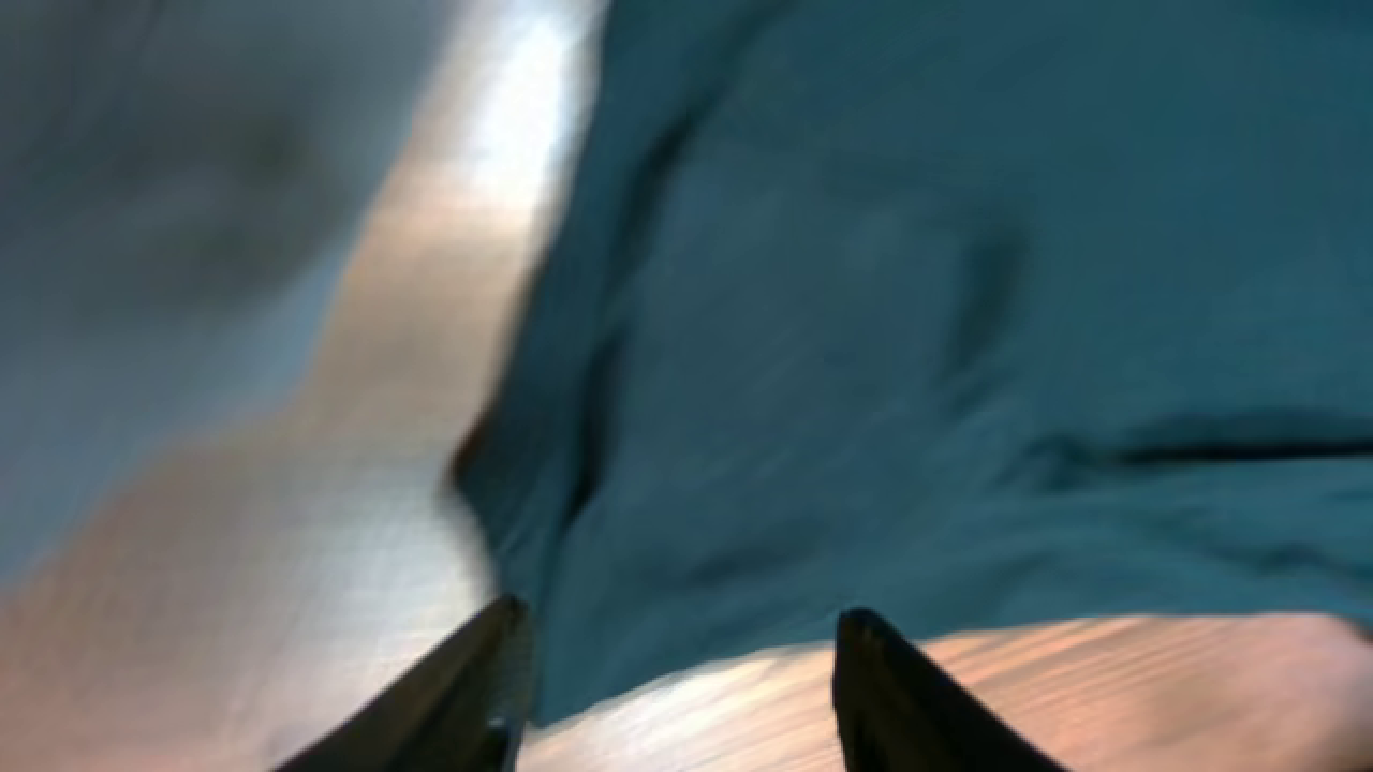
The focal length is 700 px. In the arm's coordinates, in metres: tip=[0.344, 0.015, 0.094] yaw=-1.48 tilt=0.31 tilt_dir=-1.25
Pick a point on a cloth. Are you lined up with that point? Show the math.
Cloth: at (940, 372)
Where the gripper would land: (568, 371)
Offset right in the image ≈ 0.118 m
Offset up in the image ≈ -0.012 m
Image right, in the arm's axes = (cos(yaw), sin(yaw)) = (cos(-1.48), sin(-1.48)) = (0.091, -0.996)
Image up, in the arm's axes = (-sin(yaw), cos(yaw)) = (0.996, 0.091)
Move = offset right · image right + offset up · image up = 0.118 · (0.091, -0.996) + (-0.012) · (0.996, 0.091) = (-0.001, -0.119) m
Target = tip + move = (0.344, 0.015) + (-0.001, -0.119) = (0.343, -0.104) m
Distance to move = √((-0.001)² + (-0.119)²) = 0.119 m
Lined up (within 0.02 m)? 0.119 ≥ 0.02, so no
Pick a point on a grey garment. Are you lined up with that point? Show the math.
Grey garment: at (207, 119)
Where the gripper would land: (568, 371)
Offset right in the image ≈ -0.072 m
Offset up in the image ≈ 0.064 m
Image right, in the arm's axes = (cos(yaw), sin(yaw)) = (cos(-1.48), sin(-1.48)) = (0.091, -0.996)
Image up, in the arm's axes = (-sin(yaw), cos(yaw)) = (0.996, 0.091)
Move = offset right · image right + offset up · image up = -0.072 · (0.091, -0.996) + 0.064 · (0.996, 0.091) = (0.057, 0.078) m
Target = tip + move = (0.344, 0.015) + (0.057, 0.078) = (0.401, 0.093) m
Distance to move = √(0.057² + 0.078²) = 0.097 m
Lined up (within 0.02 m)? 0.097 ≥ 0.02, so no
